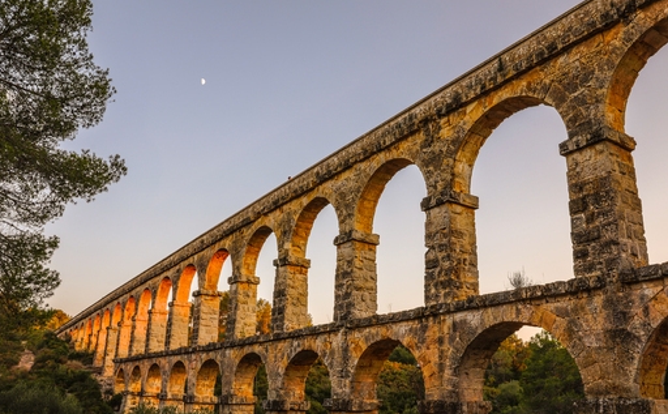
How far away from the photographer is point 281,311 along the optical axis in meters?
14.6

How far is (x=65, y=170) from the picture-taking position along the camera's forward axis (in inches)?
390

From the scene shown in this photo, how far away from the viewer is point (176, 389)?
802 inches

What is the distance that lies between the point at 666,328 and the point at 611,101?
3221mm

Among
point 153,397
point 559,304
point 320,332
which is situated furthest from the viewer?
point 153,397

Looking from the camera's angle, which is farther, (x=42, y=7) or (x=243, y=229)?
(x=243, y=229)

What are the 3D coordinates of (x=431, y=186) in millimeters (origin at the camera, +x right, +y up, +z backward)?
(1783, 380, -10899)

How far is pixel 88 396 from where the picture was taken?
82.2 ft

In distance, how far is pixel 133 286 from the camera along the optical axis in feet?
96.5

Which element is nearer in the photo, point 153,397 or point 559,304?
point 559,304

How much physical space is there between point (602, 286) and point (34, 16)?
895 cm

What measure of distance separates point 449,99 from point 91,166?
6404 millimetres

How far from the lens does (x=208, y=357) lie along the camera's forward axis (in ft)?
57.5

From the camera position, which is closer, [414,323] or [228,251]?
[414,323]

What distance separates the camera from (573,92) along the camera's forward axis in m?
8.71

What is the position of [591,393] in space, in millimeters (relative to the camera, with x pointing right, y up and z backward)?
(3201, -2318, -7304)

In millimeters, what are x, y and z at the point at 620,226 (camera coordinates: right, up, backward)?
(3713, -255, -7651)

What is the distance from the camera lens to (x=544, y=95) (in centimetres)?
916

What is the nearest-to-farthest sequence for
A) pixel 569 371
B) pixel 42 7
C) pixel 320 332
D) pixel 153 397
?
pixel 42 7 → pixel 320 332 → pixel 569 371 → pixel 153 397

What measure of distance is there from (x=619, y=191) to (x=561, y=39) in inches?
102

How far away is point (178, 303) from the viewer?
23024 millimetres

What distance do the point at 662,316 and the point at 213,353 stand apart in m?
13.1

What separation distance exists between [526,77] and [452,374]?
4865 millimetres
